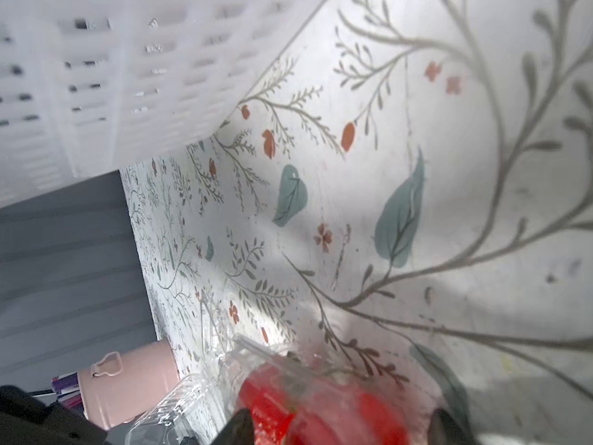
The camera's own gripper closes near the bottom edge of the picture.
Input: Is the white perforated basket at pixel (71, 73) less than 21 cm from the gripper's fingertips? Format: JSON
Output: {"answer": true}
